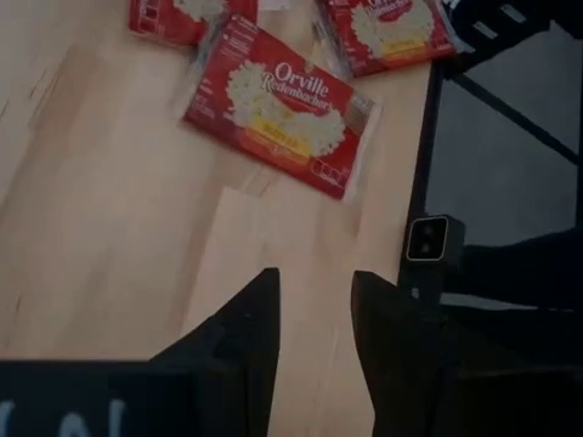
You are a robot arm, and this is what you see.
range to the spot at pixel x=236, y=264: 32 cm
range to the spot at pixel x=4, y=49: 27 cm
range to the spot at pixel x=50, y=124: 27 cm
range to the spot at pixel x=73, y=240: 27 cm
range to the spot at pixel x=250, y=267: 33 cm
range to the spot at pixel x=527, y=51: 216 cm
